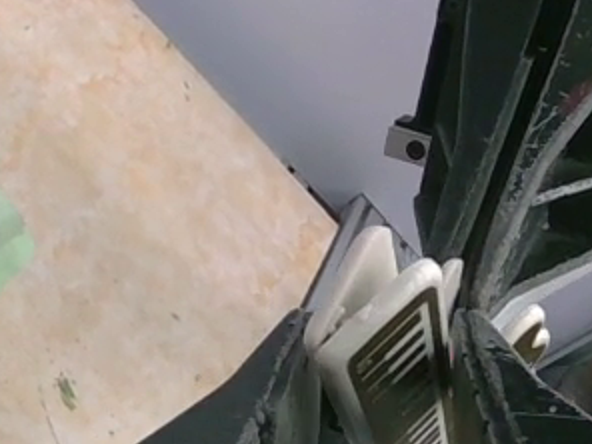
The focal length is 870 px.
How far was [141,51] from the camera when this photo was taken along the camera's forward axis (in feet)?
2.647

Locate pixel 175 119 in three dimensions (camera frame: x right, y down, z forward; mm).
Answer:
(-105, -92, 785)

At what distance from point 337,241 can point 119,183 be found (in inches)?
10.41

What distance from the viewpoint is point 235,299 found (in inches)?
27.80

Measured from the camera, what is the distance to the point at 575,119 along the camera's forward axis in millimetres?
191

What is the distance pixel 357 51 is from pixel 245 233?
242 millimetres

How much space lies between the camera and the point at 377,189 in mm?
953

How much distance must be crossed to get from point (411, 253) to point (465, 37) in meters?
0.762

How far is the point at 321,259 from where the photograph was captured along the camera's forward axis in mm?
837

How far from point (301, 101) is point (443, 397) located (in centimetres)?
78.7

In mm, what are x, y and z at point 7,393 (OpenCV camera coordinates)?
(-161, 96, 506)

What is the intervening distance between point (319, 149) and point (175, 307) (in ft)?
1.148

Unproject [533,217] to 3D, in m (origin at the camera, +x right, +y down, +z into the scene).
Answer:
(0.061, -0.001, 0.219)

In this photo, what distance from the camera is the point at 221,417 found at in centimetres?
9.7

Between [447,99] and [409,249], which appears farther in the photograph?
[409,249]

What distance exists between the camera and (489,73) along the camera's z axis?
199mm

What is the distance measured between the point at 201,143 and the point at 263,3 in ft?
0.593

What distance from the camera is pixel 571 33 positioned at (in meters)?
0.199

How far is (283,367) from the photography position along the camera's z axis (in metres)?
0.113

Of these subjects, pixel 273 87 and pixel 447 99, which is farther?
pixel 273 87
